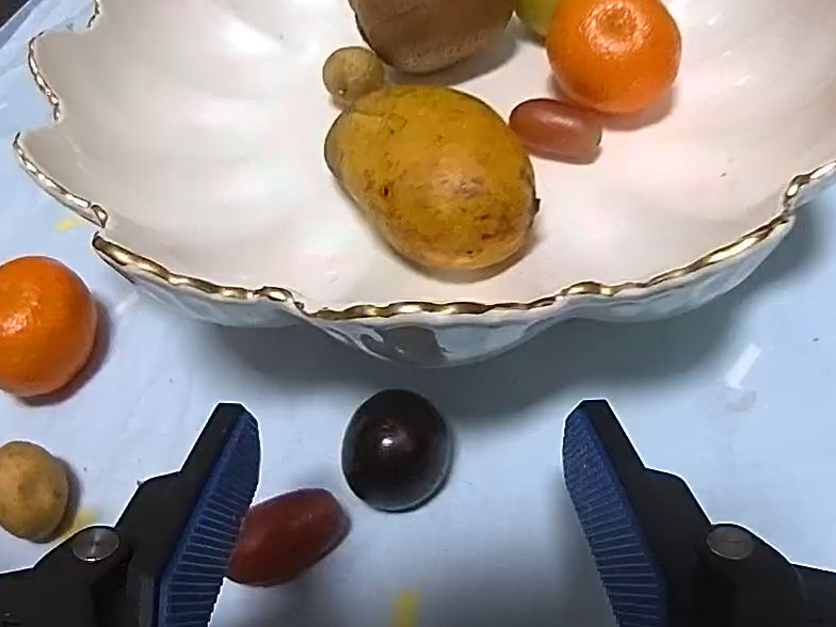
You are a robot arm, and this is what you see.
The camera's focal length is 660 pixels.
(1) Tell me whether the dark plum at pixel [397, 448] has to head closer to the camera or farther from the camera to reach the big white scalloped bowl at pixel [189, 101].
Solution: farther
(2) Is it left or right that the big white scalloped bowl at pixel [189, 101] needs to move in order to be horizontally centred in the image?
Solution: right
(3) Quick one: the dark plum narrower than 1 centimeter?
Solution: No
